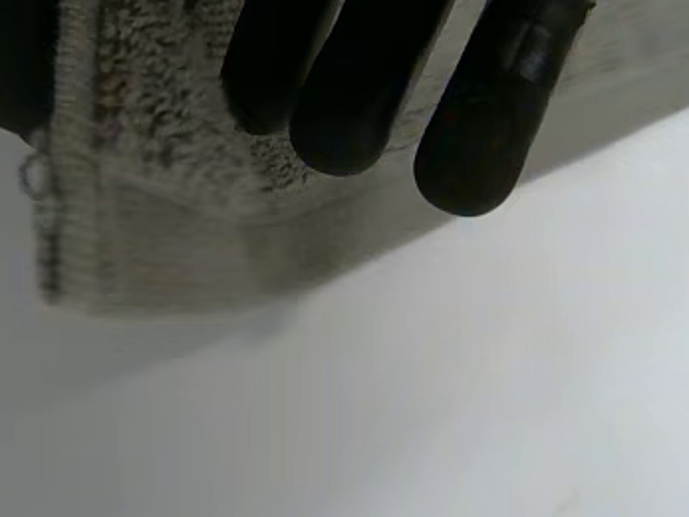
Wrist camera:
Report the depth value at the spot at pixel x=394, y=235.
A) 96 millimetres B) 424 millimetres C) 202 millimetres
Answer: C)
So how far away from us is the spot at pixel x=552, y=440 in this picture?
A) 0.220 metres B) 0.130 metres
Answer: A)
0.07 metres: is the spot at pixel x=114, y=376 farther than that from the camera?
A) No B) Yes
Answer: B)
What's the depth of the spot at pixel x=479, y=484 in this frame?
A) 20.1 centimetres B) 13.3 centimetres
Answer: A)
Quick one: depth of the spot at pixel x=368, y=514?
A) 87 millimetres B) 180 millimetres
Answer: B)
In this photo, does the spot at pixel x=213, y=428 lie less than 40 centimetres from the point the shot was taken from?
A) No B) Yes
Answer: B)
